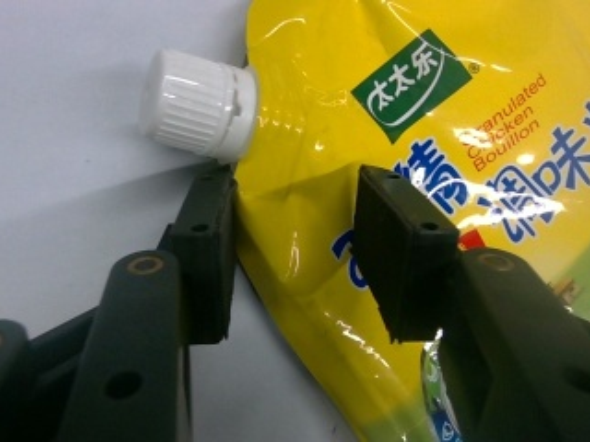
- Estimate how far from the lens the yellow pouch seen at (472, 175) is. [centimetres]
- 11.5 centimetres.
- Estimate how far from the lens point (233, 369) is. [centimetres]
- 10.1 centimetres.
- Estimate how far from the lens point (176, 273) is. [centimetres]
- 6.5 centimetres.
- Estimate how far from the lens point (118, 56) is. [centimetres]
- 9.4 centimetres.
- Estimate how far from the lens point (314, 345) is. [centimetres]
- 10.0 centimetres.
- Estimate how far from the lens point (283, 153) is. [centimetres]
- 9.6 centimetres.
